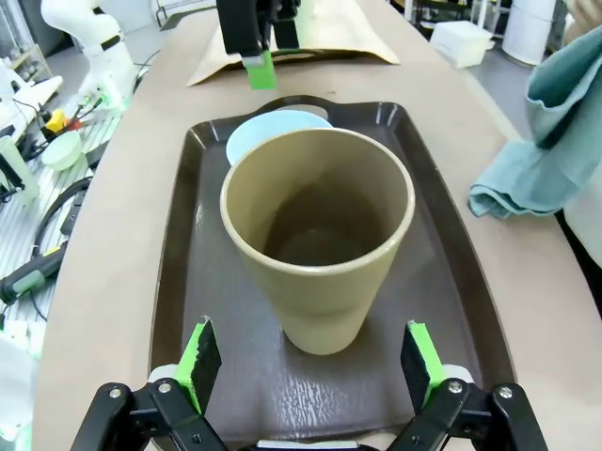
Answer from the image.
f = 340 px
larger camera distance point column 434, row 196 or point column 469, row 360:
point column 434, row 196
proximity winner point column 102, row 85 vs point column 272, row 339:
point column 272, row 339
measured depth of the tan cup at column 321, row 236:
238 millimeters
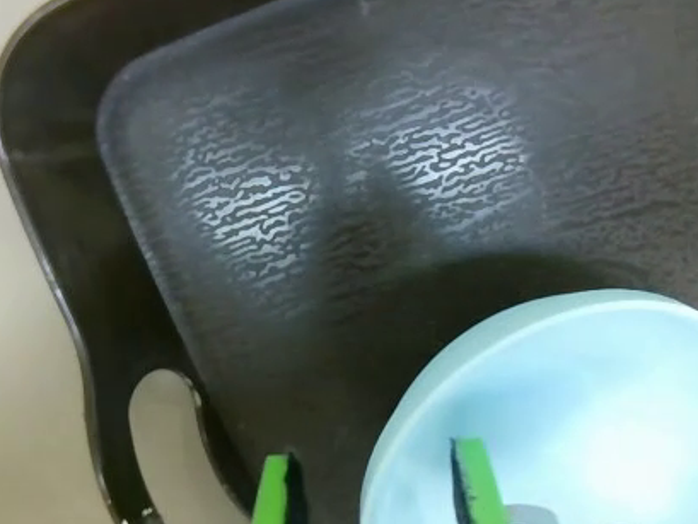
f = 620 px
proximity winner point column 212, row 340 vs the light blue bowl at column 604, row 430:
the light blue bowl at column 604, row 430
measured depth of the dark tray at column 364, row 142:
169 millimeters
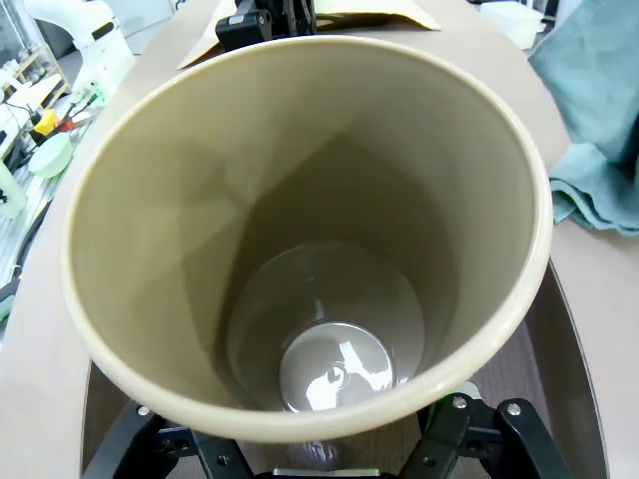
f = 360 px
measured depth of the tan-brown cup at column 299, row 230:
152 millimeters
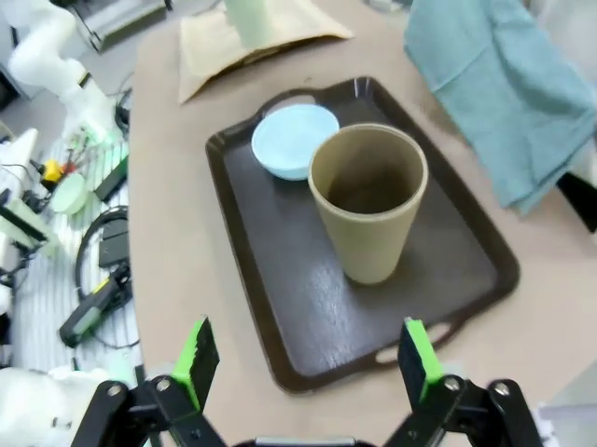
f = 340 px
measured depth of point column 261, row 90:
557 millimeters
